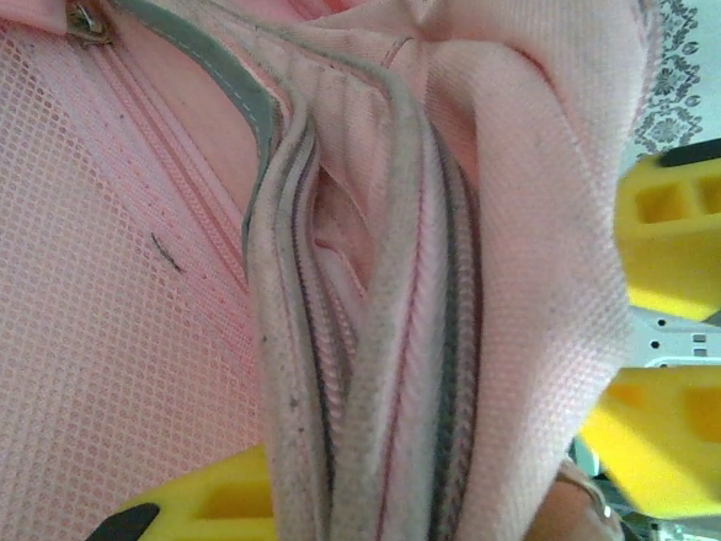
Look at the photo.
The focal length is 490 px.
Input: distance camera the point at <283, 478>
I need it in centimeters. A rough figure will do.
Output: ~6 centimeters.
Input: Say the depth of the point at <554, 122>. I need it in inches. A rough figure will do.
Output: ~3 inches.
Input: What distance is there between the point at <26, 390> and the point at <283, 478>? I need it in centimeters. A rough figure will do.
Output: ~9 centimeters.
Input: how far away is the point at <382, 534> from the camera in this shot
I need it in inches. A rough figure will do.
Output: ~2 inches.
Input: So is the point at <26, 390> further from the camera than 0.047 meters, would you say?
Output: Yep.
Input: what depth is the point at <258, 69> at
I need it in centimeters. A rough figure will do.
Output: ~12 centimeters.
